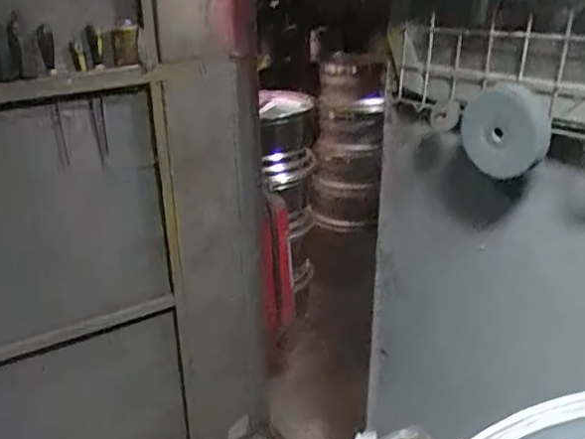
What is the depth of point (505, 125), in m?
0.751
